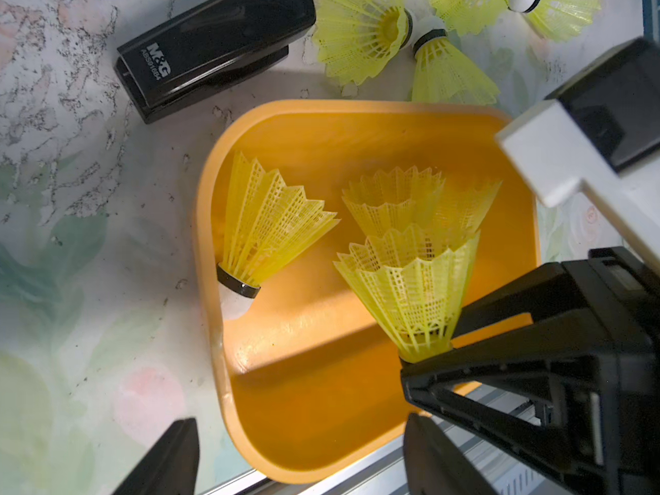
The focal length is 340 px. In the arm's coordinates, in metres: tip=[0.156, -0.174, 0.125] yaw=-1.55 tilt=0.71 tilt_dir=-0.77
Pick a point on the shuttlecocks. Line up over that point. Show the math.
Shuttlecocks: pixel (273, 220)
Where the gripper would land: (194, 325)
Gap right in the picture ≈ 0.024 m
Gap up in the picture ≈ 0.056 m
Picture right, in the arm's axes = (cos(yaw), sin(yaw)) = (cos(-1.55), sin(-1.55)) = (0.021, -1.000)
Picture up, in the arm's axes = (-sin(yaw), cos(yaw)) = (1.000, 0.021)
Move = gap right · picture right + gap up · picture up = 0.024 · (0.021, -1.000) + 0.056 · (1.000, 0.021) = (0.057, -0.023) m
Goal = tip + move = (0.156, -0.174) + (0.057, -0.023) = (0.213, -0.197) m
Distance to move = √(0.057² + (-0.023)²) = 0.061 m
Lined up before moving (within 0.02 m)? 0.061 ≥ 0.02, so no
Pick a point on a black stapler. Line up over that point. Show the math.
Black stapler: pixel (214, 40)
Where the gripper would land: (194, 325)
Gap right in the picture ≈ -0.001 m
Gap up in the picture ≈ 0.136 m
Picture right, in the arm's axes = (cos(yaw), sin(yaw)) = (cos(-1.55), sin(-1.55)) = (0.021, -1.000)
Picture up, in the arm's axes = (-sin(yaw), cos(yaw)) = (1.000, 0.021)
Move = gap right · picture right + gap up · picture up = -0.001 · (0.021, -1.000) + 0.136 · (1.000, 0.021) = (0.136, 0.004) m
Goal = tip + move = (0.156, -0.174) + (0.136, 0.004) = (0.292, -0.170) m
Distance to move = √(0.136² + 0.004²) = 0.136 m
Lined up before moving (within 0.02 m)? 0.136 ≥ 0.02, so no
